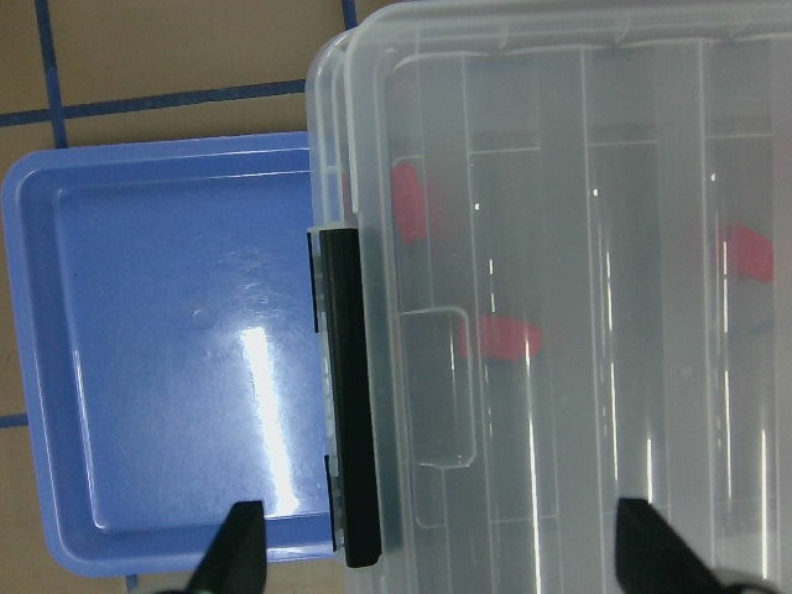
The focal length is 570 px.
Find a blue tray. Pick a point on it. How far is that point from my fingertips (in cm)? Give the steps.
Where the fingertips would meet: at (443, 505), depth ≈ 16.0 cm
Blue tray: at (157, 260), depth ≈ 45.9 cm
Forward = object depth - fingertip depth = 45.9 - 16.0 = 29.9 cm
Right of the fingertips ≈ -20.7 cm
Down from the fingertips ≈ -8.7 cm
Distance = sqrt(forward^2 + right^2 + down^2) = sqrt(29.9^2 + (-20.7)^2 + (-8.7)^2) = 37.4 cm
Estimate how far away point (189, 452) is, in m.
0.471
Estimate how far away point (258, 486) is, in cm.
47.6
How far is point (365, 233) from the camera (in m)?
0.296
